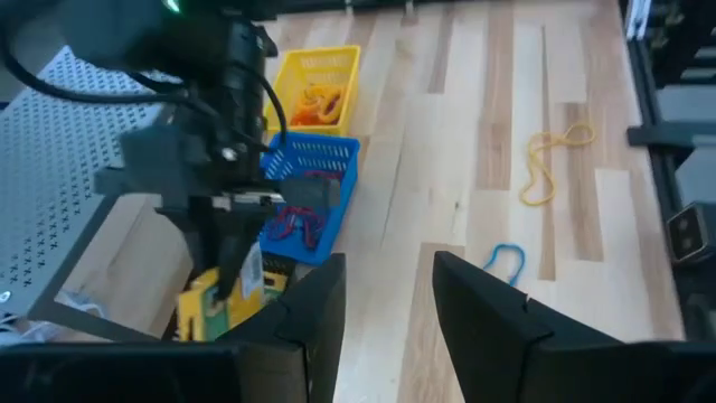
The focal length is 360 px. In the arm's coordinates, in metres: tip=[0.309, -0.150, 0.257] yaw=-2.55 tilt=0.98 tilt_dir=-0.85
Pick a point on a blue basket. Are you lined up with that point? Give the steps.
Blue basket: at (311, 152)
Where the gripper would land if lowered straight down: (427, 394)
Offset right in the image: about -0.113 m
Offset up in the image: about 0.265 m
Image right, in the arm's axes = (cos(yaw), sin(yaw)) = (cos(-2.55), sin(-2.55)) = (-0.830, -0.558)
Image up, in the arm's axes = (-sin(yaw), cos(yaw)) = (0.558, -0.830)
Move = offset right * image right + offset up * image up = -0.113 * (-0.830, -0.558) + 0.265 * (0.558, -0.830) = (0.242, -0.157) m
Target = tip + move = (0.309, -0.150) + (0.242, -0.157) = (0.551, -0.307) m
Length of the move = sqrt(0.242^2 + (-0.157)^2) = 0.288 m
Lined up (within 0.02 m)? 0.288 >= 0.02, so no
